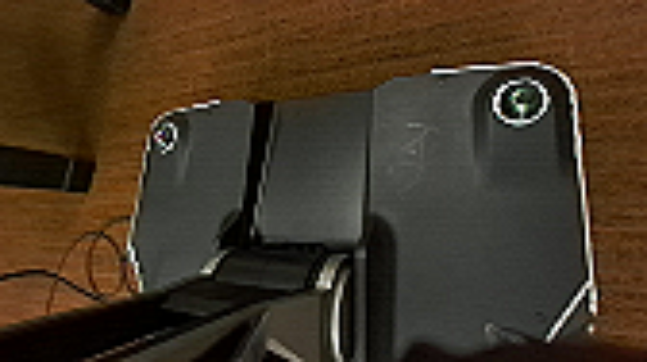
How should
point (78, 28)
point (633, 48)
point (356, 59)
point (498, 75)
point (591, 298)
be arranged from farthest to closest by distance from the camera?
point (78, 28) > point (356, 59) > point (633, 48) > point (498, 75) > point (591, 298)

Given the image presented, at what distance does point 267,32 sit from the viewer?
0.81m

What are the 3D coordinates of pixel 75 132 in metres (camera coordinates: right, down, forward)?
(-0.761, -0.148, 1.068)

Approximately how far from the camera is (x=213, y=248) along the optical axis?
0.51 meters

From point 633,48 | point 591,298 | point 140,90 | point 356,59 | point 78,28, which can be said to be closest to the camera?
point 591,298

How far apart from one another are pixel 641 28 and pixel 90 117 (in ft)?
4.11

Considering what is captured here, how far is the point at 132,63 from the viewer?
0.97 metres

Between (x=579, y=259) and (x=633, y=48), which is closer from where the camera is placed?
(x=579, y=259)

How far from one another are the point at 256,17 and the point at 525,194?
74.4 centimetres

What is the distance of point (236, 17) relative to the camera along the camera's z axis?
2.886 feet

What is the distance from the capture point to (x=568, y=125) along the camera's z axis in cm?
37.7

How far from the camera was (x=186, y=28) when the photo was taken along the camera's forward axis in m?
0.91

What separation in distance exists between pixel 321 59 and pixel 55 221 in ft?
3.19

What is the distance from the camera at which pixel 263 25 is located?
2.693ft

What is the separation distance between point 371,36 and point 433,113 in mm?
345

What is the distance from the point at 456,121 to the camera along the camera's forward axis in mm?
424

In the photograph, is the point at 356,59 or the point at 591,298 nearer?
the point at 591,298

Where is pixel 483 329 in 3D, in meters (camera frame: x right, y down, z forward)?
(0.173, 0.160, 0.375)

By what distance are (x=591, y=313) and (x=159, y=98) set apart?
982 millimetres

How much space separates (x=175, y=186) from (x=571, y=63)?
2.232 ft

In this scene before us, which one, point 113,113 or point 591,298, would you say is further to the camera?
point 113,113

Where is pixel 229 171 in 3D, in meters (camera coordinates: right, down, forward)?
(-0.146, -0.015, 0.542)

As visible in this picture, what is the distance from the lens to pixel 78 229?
1026 mm
